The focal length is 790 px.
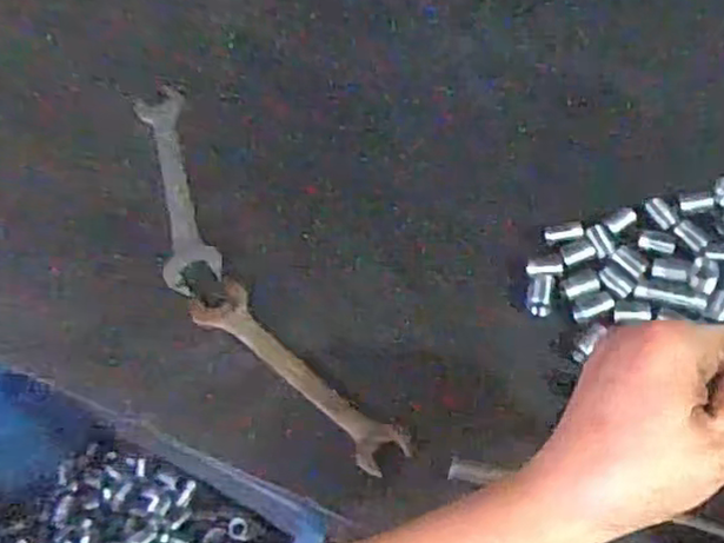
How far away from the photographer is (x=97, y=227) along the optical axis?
0.72m

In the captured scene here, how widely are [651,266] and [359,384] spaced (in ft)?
0.66

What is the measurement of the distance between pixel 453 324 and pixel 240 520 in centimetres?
27.3

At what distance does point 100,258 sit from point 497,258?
0.37 meters

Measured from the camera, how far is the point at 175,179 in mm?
590

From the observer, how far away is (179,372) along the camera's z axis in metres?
0.77

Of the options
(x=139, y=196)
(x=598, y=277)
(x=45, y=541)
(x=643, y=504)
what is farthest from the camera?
(x=139, y=196)

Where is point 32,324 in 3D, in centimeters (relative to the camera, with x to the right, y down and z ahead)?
(-26.3, 4.6, 68.7)

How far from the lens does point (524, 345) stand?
18.83 inches

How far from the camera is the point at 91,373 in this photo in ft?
2.38

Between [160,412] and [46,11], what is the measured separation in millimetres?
347

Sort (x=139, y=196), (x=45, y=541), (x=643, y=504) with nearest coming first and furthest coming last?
1. (x=643, y=504)
2. (x=45, y=541)
3. (x=139, y=196)

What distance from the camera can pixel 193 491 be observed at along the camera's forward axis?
26.50 inches

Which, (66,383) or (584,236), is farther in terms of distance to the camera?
(66,383)

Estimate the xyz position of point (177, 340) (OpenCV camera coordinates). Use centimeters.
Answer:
(-16.7, 6.7, 76.4)

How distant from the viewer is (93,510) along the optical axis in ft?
2.23

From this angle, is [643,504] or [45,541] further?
[45,541]

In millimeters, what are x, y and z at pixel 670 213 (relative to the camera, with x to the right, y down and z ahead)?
(209, -38, 512)

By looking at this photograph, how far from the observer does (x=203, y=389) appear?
784 millimetres

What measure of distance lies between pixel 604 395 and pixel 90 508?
0.53 m

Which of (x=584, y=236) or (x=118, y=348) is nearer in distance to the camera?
(x=584, y=236)

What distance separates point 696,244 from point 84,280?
1.654ft

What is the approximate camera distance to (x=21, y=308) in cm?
68.0
